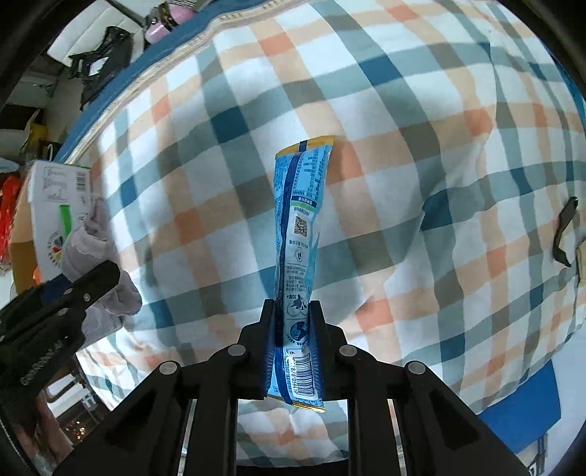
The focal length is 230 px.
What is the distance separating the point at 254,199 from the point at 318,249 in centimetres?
6.0

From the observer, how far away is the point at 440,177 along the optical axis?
13.3cm

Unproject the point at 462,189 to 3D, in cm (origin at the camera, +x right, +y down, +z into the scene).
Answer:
(13.2, -4.5, 13.1)

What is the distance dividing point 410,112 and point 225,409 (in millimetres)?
198

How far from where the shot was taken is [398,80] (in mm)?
125

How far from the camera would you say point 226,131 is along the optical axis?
162 mm

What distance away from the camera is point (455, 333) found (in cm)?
14.9

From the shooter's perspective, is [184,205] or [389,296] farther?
[184,205]

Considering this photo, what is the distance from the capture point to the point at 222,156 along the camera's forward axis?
16.6 cm

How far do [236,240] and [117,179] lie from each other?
0.578 feet

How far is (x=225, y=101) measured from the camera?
0.16 metres

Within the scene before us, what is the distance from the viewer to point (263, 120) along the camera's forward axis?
155mm

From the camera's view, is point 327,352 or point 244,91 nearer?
point 327,352

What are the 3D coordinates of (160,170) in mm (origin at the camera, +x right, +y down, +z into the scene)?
(-124, -75, 181)

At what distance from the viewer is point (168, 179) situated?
7.12 inches

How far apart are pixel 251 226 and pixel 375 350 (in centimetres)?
14.3

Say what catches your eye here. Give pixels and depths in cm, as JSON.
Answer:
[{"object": "long blue sachet", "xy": [299, 234], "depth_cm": 11.3}]

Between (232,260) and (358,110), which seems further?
(232,260)
